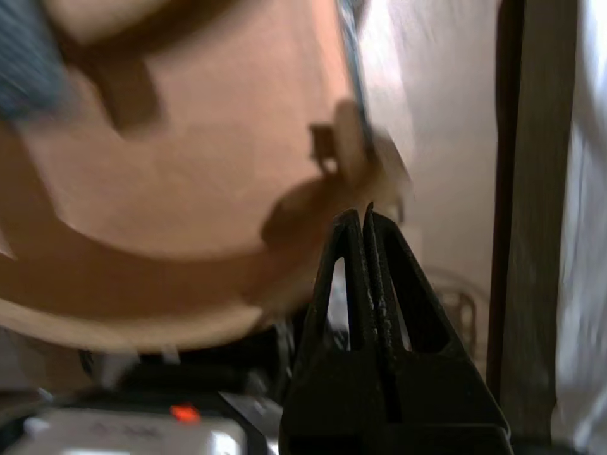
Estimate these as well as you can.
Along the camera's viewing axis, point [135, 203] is 320 millimeters out.
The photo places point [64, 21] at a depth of 276 millimeters.
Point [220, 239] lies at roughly 312 millimeters from the camera.
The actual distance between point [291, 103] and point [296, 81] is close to 14 millimeters.
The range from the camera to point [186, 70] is 275 millimeters.
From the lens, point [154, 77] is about 283 millimeters away.
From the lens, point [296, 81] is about 253 millimeters away.
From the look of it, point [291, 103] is 260 millimeters from the camera.
